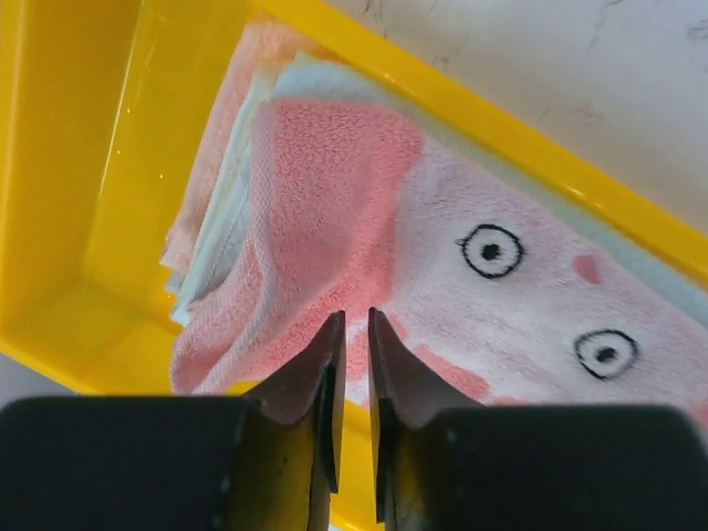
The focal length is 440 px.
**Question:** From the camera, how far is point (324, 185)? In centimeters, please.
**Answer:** That's 15.5 cm.

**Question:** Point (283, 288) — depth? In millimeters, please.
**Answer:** Roughly 162 mm from the viewpoint.

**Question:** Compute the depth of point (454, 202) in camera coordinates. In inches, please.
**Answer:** It's about 6.1 in away.

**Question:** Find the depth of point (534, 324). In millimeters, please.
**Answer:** Somewhere near 163 mm.

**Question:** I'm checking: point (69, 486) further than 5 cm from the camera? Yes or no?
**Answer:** no

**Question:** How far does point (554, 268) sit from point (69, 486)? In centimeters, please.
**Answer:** I get 15.4 cm.

